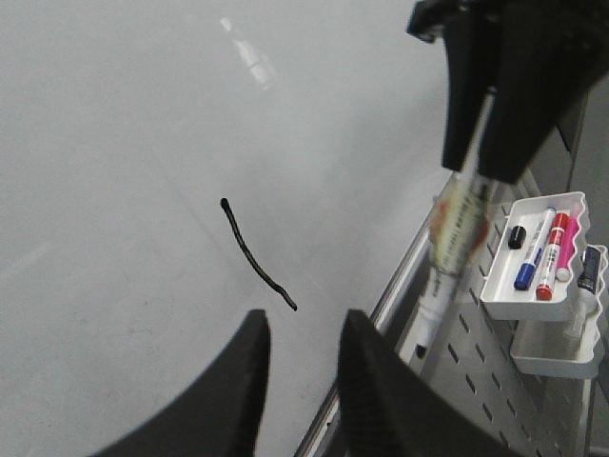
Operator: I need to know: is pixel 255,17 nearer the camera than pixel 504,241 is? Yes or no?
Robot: yes
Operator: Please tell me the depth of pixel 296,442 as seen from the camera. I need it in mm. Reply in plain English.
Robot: Close to 290 millimetres.
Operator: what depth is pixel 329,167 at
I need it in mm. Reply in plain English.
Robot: I'd say 365 millimetres.
